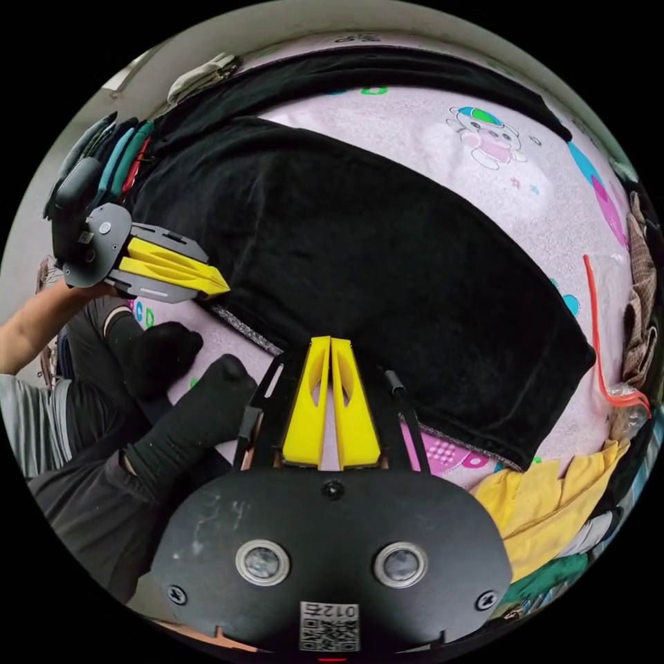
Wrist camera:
Along the camera's viewing axis, the spot at (232, 259) is 23 centimetres out.
Along the camera's viewing axis, the spot at (441, 187) is 16 centimetres out.
Along the camera's viewing axis, the spot at (308, 232) is 20 centimetres out.
Along the camera's viewing axis, the spot at (242, 220) is 22 centimetres out.
Along the camera's viewing axis, the spot at (436, 333) is 18 centimetres out.
